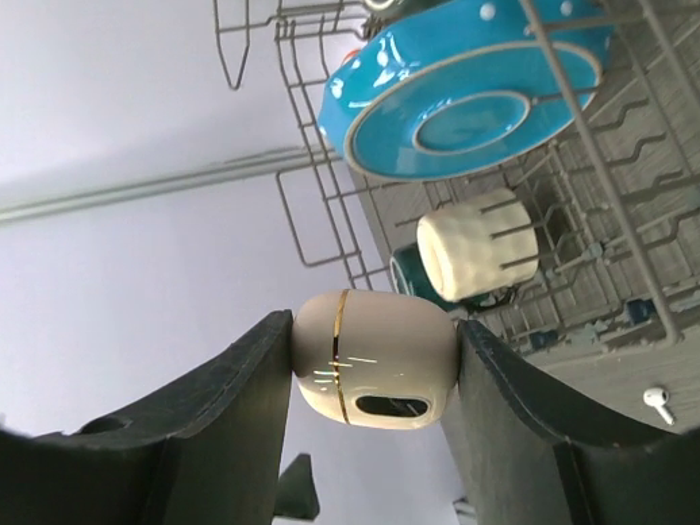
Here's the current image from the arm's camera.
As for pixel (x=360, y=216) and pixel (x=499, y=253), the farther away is pixel (x=360, y=216).
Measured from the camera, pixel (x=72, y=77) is 71.8 cm away.
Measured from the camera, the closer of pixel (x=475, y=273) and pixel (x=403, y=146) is pixel (x=403, y=146).
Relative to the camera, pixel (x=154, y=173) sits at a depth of 100.6 cm.
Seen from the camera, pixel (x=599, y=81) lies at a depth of 31.8 cm.
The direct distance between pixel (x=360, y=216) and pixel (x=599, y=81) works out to 77.6 cm.
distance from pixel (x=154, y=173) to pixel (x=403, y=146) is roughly 76.3 cm
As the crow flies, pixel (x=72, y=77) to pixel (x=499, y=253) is 61.3 cm.
